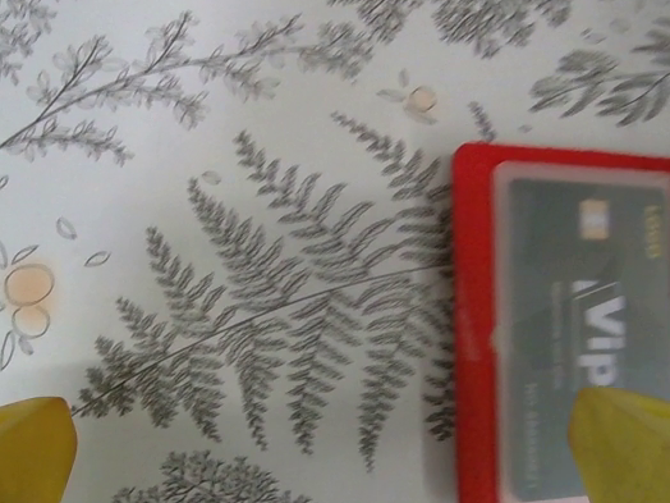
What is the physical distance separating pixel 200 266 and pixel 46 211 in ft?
0.150

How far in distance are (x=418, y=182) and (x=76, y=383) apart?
0.370 ft

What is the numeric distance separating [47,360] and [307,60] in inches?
4.46

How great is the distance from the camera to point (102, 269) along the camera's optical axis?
13.6cm

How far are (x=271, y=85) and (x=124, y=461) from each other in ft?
0.374

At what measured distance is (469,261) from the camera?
0.454 ft

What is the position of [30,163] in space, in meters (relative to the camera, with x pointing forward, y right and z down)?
(0.135, -0.086, -0.025)

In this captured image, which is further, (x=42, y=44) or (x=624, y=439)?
(x=42, y=44)

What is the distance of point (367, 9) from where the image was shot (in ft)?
0.499

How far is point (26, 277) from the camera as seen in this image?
133 millimetres

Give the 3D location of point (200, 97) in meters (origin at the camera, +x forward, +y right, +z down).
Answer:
(0.143, -0.040, -0.045)

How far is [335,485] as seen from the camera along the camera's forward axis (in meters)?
0.141

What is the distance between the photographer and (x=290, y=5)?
0.489ft

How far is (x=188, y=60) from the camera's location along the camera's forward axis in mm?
144

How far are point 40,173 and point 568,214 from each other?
0.490ft

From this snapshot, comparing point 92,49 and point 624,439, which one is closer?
point 624,439

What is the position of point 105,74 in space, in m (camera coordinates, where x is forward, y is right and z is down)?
(0.140, -0.067, -0.051)

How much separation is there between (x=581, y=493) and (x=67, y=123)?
0.175 meters

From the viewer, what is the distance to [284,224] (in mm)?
144

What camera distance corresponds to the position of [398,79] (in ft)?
0.498
